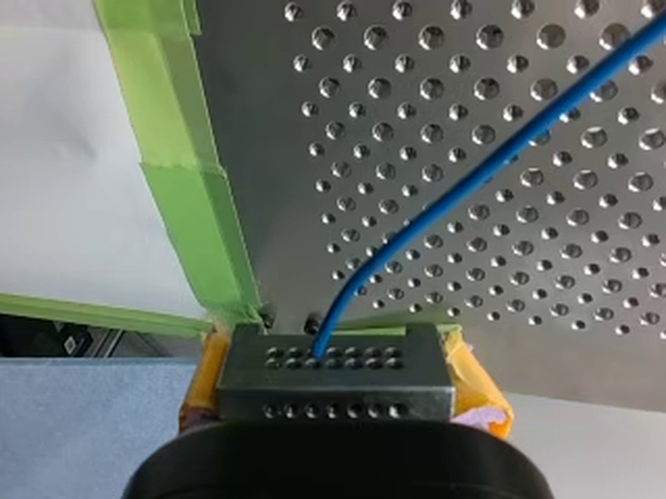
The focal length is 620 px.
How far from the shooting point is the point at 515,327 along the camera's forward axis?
331 mm

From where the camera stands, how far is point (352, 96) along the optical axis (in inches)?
10.00

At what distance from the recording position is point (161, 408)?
17.05 inches

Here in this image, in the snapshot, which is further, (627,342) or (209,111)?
(627,342)

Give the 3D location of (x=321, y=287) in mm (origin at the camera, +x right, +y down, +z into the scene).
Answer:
(-6, 21, 345)

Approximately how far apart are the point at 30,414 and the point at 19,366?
0.04 metres

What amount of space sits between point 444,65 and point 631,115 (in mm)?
72

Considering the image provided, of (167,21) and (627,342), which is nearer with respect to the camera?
(167,21)

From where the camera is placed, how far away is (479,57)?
0.756 ft

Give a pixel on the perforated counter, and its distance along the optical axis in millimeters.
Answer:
(606, 258), 283 millimeters

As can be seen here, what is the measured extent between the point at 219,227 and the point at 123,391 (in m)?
0.17

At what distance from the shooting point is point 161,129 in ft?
0.96

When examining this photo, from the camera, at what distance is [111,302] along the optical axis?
16.30 inches

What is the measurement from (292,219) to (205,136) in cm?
5.8

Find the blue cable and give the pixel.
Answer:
(504,156)

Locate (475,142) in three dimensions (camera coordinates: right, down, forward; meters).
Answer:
(0.058, -0.043, 0.256)

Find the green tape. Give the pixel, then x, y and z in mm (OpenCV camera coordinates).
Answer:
(192, 188), at (-70, -31, 313)

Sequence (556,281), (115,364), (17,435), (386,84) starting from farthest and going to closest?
1. (17,435)
2. (115,364)
3. (556,281)
4. (386,84)

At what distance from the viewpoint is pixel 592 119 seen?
9.35 inches

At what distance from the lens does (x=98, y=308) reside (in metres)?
0.43
